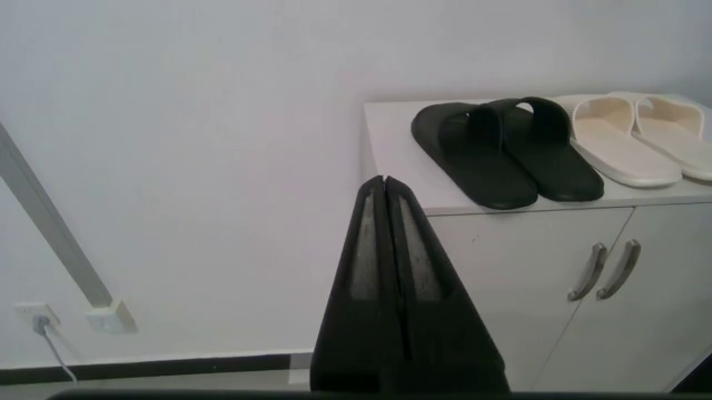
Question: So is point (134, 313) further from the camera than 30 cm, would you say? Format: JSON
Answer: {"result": true}

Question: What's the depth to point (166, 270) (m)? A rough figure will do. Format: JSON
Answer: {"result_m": 0.63}

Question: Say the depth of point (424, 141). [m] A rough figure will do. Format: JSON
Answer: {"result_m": 0.36}

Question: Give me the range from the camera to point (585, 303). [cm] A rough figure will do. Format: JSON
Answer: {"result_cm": 39}

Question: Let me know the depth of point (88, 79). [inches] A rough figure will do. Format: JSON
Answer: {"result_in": 17}

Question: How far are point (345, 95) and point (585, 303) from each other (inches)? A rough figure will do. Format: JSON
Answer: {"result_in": 15}

